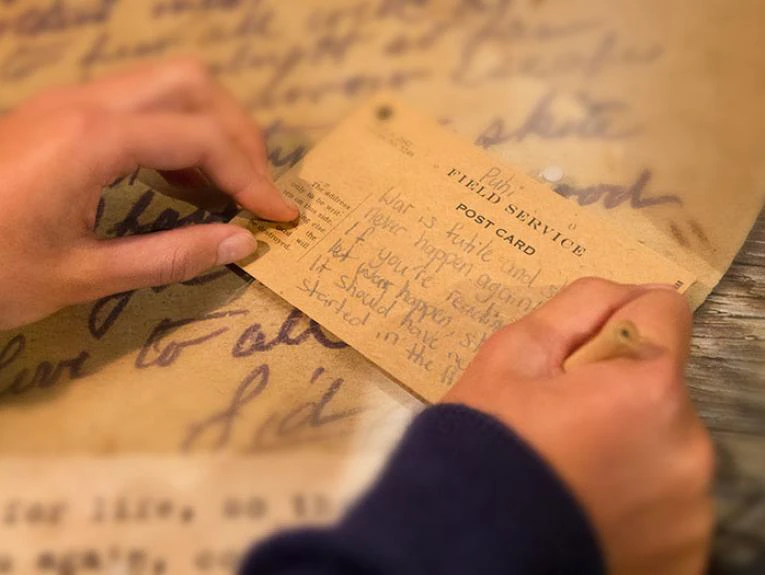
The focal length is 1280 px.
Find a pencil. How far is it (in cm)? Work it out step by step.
Position in the image: (607, 345)
Endpoints: (563, 364), (639, 332)
Apparent span = sqrt((639 - 563)^2 + (364 - 332)^2) = 82 px
True span ≈ 2.1 cm
Distance from the camera = focal length * true span / apparent span = 1280 * 2.1 / 82 = 32.8 cm
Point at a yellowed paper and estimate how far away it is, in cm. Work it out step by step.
Position in the image: (430, 246)
Endpoints: (242, 222), (690, 274)
Apparent span = sqrt((690 - 242)^2 + (274 - 222)^2) = 451 px
True span ≈ 13.8 cm
Distance from the camera = focal length * true span / apparent span = 1280 * 13.8 / 451 = 39.2 cm
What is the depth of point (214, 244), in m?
0.381
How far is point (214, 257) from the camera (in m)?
0.384
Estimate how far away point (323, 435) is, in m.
0.363
